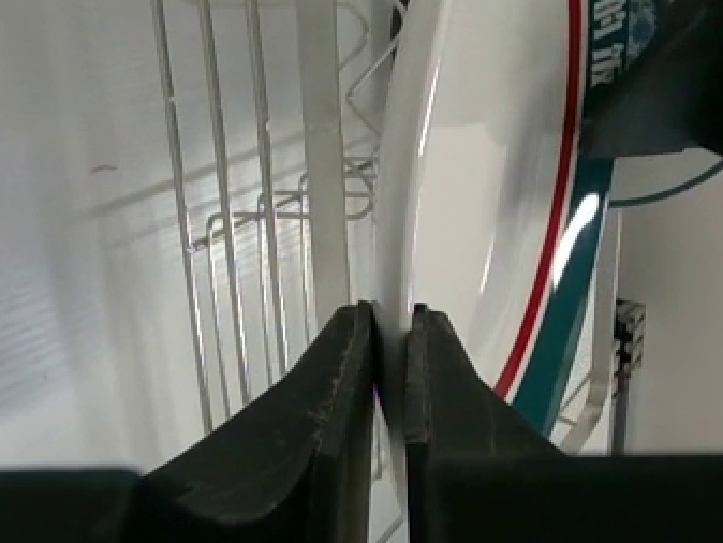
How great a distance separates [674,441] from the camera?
109.8 centimetres

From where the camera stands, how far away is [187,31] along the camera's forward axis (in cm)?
34.1

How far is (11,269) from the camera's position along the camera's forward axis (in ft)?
0.973

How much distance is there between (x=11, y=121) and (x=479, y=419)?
241 millimetres

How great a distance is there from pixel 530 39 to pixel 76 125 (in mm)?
168

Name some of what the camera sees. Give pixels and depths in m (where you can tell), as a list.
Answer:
- wire dish rack (219, 24)
- white plate (488, 131): 0.222 m

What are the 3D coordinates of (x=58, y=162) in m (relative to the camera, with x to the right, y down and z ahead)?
(-0.106, -0.039, 0.303)

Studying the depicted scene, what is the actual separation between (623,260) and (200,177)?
0.829 metres

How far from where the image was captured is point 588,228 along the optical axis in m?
0.294

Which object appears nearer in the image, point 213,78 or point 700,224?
point 213,78

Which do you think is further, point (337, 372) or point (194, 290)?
point (194, 290)

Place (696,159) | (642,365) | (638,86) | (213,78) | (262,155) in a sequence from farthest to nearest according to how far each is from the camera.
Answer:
(642,365)
(696,159)
(262,155)
(213,78)
(638,86)

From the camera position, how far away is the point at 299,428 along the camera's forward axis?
9.2cm

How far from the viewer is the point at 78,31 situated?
29.9 cm

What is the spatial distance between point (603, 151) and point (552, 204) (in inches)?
1.00

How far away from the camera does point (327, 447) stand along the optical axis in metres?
0.086

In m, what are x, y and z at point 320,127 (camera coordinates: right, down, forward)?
(-0.012, -0.042, 0.247)

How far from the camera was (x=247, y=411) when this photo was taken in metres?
0.097
